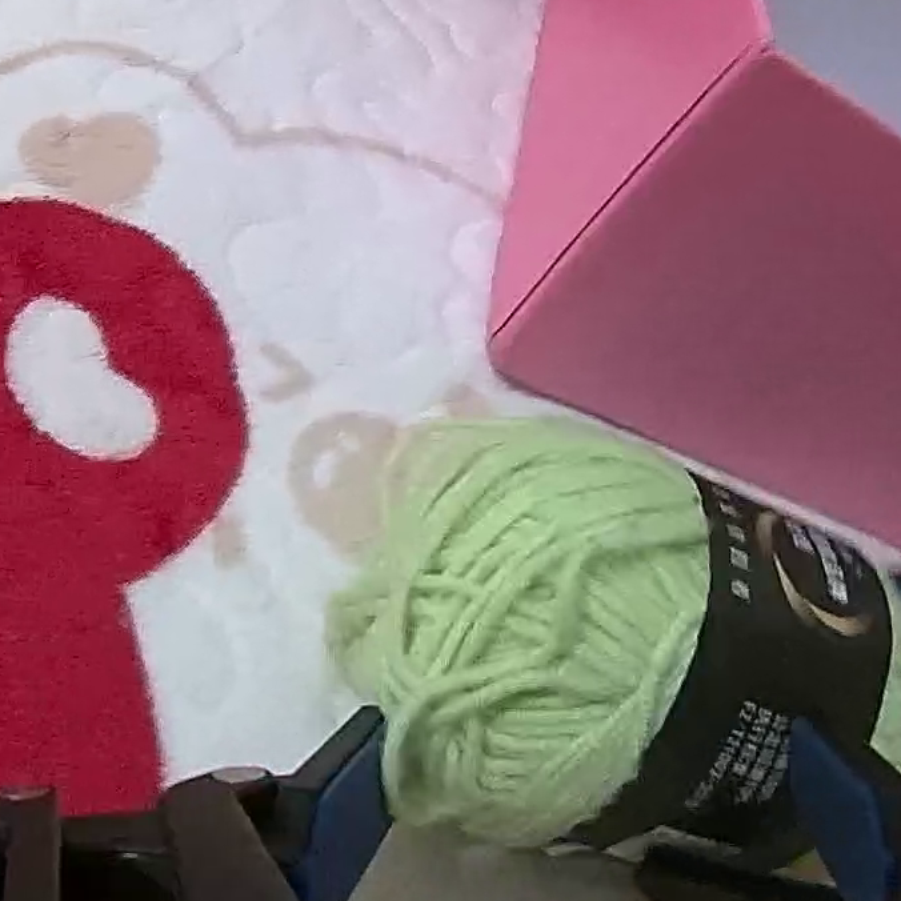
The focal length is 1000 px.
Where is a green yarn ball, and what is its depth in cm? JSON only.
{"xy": [516, 627], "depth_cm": 14.6}
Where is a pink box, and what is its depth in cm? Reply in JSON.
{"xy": [843, 229], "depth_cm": 19.3}
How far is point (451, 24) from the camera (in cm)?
30.0
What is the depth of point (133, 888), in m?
0.09
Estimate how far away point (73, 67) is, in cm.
21.3
